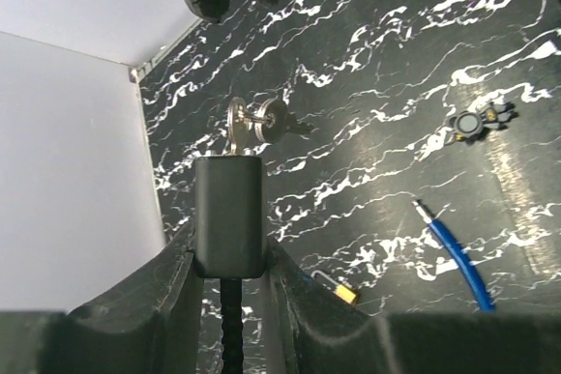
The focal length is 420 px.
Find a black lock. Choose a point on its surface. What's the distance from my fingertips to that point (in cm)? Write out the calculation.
Where the fingertips would meet: pixel (230, 240), depth: about 14.9 cm
Black lock: pixel (231, 200), depth: about 10.3 cm
Forward = object depth - fingertip depth = 10.3 - 14.9 = -4.6 cm
Right of the fingertips: about 0.1 cm
Down from the fingertips: about -1.5 cm
Straight-line distance = sqrt(forward^2 + right^2 + down^2) = sqrt((-4.6)^2 + 0.1^2 + (-1.5)^2) = 4.8 cm
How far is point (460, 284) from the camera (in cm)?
45.1
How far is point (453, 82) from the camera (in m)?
0.463
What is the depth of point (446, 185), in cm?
46.5
